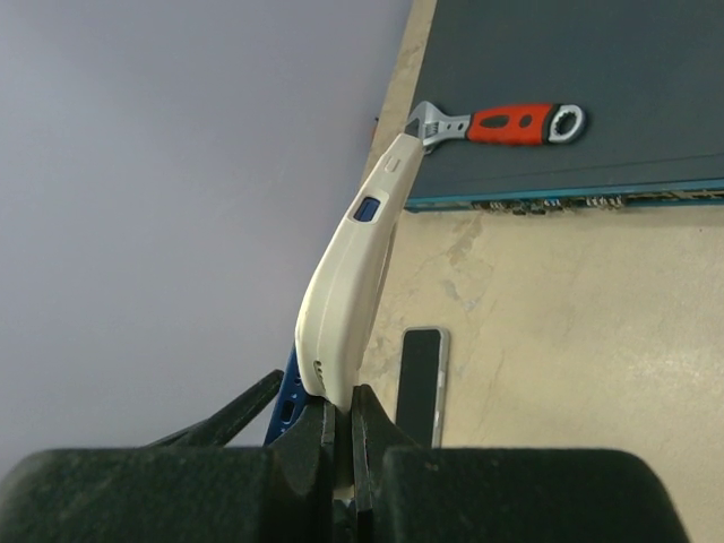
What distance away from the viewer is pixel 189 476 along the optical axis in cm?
3.2

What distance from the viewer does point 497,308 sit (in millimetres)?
490

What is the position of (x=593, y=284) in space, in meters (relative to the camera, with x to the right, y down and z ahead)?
(0.190, 0.011, 0.407)

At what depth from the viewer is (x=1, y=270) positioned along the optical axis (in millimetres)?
612

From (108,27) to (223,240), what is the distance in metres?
0.314

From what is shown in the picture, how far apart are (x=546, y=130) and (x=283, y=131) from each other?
17.67 inches

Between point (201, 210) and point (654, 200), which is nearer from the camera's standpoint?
point (654, 200)

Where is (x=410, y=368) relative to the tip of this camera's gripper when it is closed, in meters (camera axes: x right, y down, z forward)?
(0.060, 0.084, 0.421)

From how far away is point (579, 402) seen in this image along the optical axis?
15.47 inches

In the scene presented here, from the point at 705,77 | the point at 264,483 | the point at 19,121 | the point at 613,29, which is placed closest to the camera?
the point at 264,483

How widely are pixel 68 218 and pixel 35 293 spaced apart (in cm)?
10.7

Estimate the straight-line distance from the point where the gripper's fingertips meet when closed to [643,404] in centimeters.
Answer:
29.7

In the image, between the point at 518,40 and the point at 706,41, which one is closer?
the point at 706,41

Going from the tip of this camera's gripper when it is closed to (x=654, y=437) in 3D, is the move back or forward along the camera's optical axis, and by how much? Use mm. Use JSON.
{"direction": "forward", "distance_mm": 191}

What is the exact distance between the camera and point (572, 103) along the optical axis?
1.352 ft

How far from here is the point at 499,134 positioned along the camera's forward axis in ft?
1.510

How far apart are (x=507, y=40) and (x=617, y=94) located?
165 mm

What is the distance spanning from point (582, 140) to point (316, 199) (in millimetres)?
474

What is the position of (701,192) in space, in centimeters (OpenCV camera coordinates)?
(22.5, -5.2, 32.8)

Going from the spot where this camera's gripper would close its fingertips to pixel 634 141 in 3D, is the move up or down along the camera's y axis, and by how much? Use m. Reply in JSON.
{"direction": "up", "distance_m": 0.122}

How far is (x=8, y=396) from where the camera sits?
25.05 inches

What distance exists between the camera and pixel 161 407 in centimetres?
73.5

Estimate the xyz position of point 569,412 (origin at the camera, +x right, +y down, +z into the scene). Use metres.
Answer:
(0.168, 0.114, 0.398)

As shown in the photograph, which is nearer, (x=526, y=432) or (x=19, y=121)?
(x=526, y=432)

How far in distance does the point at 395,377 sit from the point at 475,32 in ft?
1.343

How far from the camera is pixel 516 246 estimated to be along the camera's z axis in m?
0.488

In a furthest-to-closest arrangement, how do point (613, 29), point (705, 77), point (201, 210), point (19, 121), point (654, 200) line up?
point (201, 210) > point (19, 121) > point (613, 29) > point (654, 200) > point (705, 77)
